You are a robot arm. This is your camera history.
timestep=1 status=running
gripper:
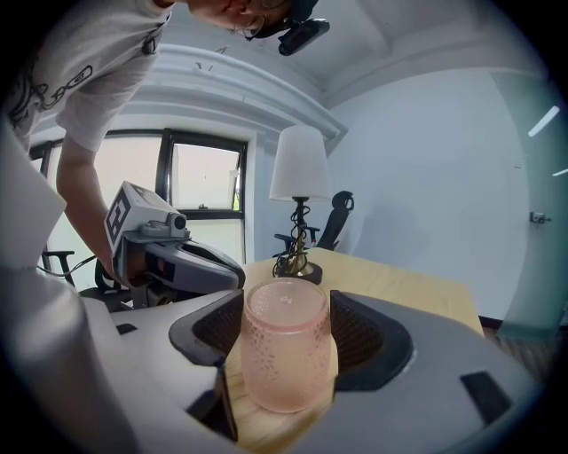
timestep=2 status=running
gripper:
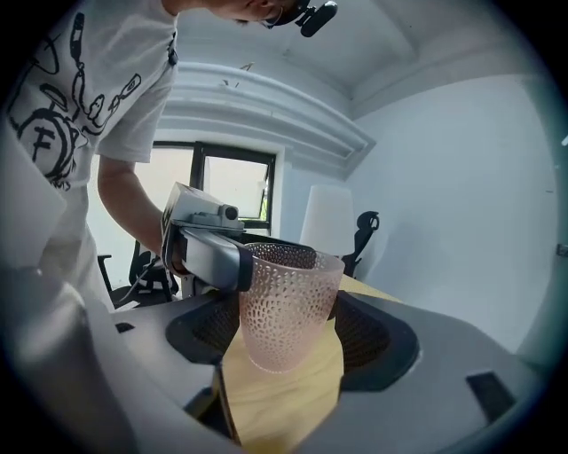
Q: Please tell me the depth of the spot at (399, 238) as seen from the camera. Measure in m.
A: 1.13 metres.
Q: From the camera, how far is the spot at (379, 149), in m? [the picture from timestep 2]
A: 1.29 metres.
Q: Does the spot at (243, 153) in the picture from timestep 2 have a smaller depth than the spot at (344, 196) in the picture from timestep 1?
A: No.
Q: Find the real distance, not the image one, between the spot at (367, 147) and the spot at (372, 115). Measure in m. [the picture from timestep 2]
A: 0.48 metres.
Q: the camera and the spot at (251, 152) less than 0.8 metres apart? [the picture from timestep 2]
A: No.
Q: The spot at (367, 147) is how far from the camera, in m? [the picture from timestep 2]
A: 1.43 metres.
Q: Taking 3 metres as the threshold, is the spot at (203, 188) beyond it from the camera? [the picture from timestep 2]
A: No.
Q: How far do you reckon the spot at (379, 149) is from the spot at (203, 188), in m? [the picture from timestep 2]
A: 2.17 metres.
